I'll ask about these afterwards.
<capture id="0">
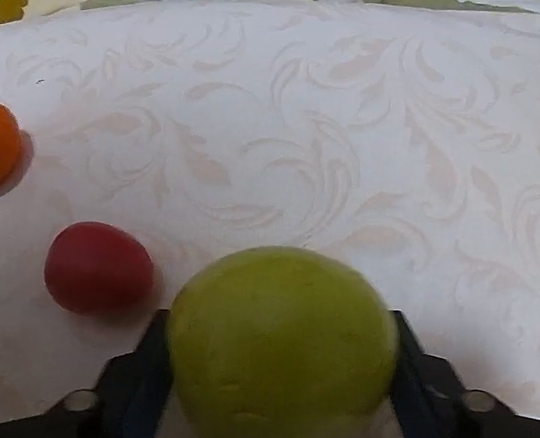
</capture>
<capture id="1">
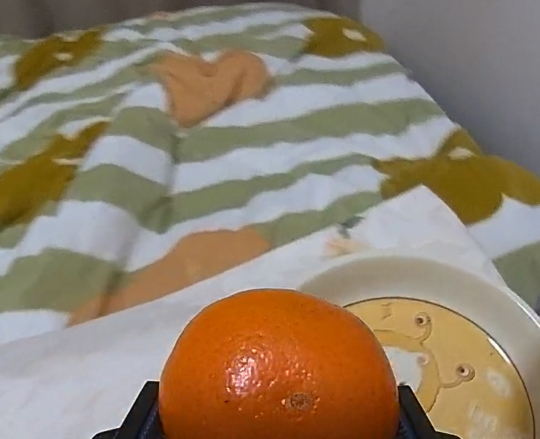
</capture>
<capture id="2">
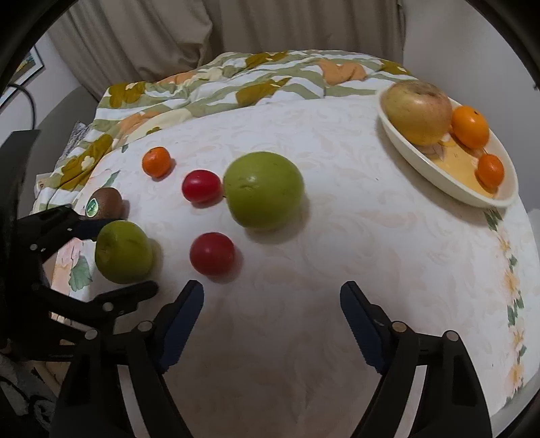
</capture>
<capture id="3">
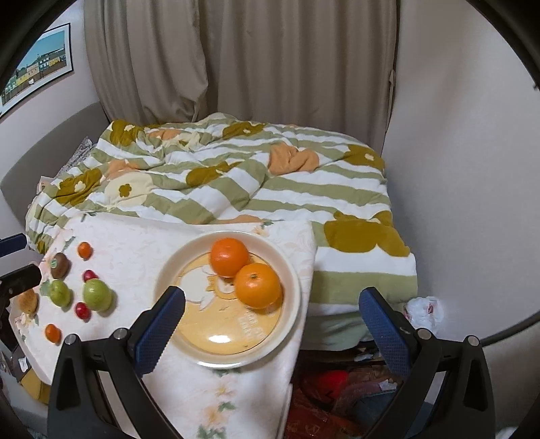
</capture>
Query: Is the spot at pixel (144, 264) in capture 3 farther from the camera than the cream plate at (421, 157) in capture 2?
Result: Yes
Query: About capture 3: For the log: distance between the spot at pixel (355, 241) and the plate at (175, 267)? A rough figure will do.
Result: ~15 inches
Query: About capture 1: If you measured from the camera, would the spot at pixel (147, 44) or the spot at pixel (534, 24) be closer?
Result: The spot at pixel (534, 24)
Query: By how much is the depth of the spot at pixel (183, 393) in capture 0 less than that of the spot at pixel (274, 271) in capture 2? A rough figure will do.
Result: 2 inches
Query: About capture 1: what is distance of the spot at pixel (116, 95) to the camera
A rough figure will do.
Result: ~30 inches
